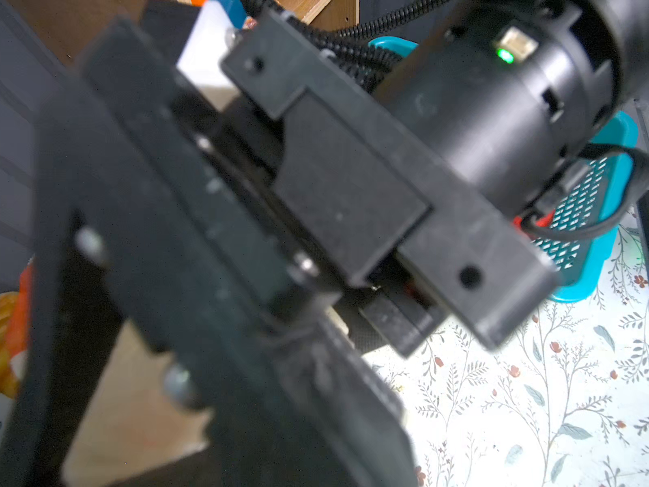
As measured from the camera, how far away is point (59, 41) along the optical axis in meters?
0.315

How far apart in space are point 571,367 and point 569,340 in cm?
2.9

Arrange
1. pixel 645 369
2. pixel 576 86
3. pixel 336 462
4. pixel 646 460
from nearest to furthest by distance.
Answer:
pixel 336 462, pixel 576 86, pixel 646 460, pixel 645 369

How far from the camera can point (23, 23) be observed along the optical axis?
318 mm

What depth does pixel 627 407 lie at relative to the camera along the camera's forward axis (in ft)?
0.862

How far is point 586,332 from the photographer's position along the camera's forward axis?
297mm

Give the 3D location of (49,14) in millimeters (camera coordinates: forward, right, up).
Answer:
(286, -271, 212)

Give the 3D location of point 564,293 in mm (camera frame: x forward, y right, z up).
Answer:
(219, 202, -39)

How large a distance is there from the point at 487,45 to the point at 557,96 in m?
0.019

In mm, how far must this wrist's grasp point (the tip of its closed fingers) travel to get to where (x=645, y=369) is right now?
396

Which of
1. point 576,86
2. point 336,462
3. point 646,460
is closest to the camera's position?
point 336,462

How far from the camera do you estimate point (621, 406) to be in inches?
10.39

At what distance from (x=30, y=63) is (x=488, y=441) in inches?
24.81

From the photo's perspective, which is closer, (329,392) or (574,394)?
(329,392)

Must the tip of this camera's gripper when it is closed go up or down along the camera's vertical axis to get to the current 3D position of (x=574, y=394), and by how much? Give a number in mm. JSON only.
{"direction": "down", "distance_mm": 97}

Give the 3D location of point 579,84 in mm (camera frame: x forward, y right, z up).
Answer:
(58, 57, 33)

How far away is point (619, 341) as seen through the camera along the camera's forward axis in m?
0.290

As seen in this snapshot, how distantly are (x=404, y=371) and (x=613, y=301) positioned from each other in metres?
0.268

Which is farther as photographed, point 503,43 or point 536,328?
point 536,328

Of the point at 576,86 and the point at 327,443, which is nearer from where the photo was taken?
the point at 327,443

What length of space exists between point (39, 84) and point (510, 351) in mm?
622

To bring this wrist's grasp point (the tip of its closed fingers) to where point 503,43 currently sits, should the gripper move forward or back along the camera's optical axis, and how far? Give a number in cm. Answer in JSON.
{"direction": "back", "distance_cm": 3.6}

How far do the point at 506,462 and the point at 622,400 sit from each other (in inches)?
5.59

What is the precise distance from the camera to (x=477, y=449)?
0.261 m

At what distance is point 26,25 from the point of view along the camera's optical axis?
0.321 meters

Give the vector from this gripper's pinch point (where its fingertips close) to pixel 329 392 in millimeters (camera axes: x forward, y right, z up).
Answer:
(-58, -4, 33)

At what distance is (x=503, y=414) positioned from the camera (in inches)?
10.71
